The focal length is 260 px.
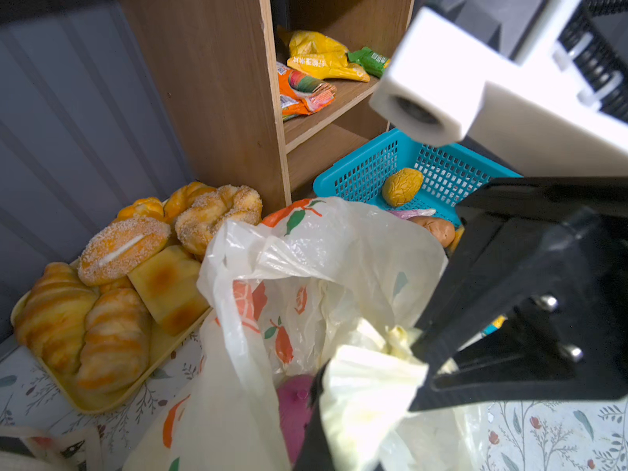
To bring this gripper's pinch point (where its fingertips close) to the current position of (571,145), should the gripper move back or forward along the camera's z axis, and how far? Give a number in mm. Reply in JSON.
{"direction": "back", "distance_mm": 19}

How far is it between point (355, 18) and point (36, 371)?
672 mm

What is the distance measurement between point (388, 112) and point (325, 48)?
42.4cm

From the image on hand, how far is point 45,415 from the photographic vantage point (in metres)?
0.32

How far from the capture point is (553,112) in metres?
0.07

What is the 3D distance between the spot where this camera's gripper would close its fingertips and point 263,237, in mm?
102

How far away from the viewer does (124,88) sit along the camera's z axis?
40.1 cm

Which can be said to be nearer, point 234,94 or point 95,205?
point 234,94

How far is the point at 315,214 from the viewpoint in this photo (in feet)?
0.65

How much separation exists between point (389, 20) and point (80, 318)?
60.7 centimetres

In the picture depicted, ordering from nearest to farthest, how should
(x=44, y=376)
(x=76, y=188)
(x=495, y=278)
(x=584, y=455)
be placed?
(x=495, y=278) → (x=584, y=455) → (x=44, y=376) → (x=76, y=188)

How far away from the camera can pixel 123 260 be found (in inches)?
13.98

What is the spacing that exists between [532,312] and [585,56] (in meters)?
0.09

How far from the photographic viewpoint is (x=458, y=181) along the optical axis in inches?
18.18

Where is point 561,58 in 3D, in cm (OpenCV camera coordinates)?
(8.5, -5.7, 8.4)

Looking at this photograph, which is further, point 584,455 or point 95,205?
point 95,205

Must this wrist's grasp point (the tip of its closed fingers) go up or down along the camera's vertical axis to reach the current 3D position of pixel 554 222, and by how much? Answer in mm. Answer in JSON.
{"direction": "up", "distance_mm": 55}

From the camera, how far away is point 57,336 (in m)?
0.34

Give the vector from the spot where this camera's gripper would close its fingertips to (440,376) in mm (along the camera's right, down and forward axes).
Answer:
(45, 2, 10)

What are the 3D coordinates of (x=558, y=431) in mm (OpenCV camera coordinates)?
(286, 214, 285)

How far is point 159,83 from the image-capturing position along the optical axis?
0.42 m

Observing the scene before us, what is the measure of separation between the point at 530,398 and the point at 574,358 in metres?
0.02

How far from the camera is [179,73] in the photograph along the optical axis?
1.197 ft

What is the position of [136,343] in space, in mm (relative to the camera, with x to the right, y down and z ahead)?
(-207, 119, 330)

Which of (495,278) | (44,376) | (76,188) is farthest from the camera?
(76,188)

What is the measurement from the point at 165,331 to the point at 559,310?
41.0 centimetres
